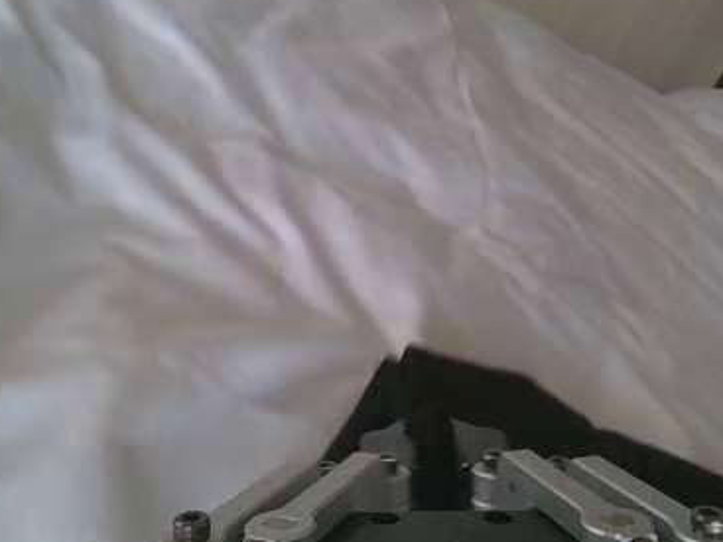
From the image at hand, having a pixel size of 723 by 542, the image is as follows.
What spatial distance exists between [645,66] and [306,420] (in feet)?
12.179

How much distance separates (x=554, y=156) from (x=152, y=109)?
0.420 metres

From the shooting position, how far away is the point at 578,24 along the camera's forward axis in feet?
11.483

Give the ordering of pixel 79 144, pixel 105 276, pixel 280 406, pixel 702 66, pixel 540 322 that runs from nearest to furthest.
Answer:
pixel 280 406 < pixel 105 276 < pixel 79 144 < pixel 540 322 < pixel 702 66

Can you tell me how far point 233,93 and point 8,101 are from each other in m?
0.167

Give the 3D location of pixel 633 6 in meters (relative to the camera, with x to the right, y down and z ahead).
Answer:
(1.229, -1.192, 3.464)

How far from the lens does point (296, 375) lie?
0.300 m

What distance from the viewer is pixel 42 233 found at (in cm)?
31.9

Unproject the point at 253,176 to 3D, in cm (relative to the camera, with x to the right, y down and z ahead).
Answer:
(-5.8, -5.1, 42.4)

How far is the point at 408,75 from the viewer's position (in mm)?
728

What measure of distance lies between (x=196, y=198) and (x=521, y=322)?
0.600 ft

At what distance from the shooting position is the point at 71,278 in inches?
11.90

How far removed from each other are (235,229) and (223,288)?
0.051 m

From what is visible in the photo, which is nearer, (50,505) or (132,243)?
(50,505)

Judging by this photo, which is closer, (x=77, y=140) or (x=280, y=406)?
(x=280, y=406)

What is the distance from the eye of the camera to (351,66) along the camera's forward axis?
0.665m

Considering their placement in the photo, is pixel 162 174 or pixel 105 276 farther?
pixel 162 174

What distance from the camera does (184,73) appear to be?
0.507 meters

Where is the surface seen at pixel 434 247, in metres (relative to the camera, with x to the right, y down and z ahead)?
(0.041, -0.013, 0.438)

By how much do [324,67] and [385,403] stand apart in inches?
15.24

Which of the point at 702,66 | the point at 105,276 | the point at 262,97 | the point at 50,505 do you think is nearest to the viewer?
the point at 50,505

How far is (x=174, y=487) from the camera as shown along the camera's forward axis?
0.234m

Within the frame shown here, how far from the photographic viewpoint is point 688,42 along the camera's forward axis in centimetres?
354.0
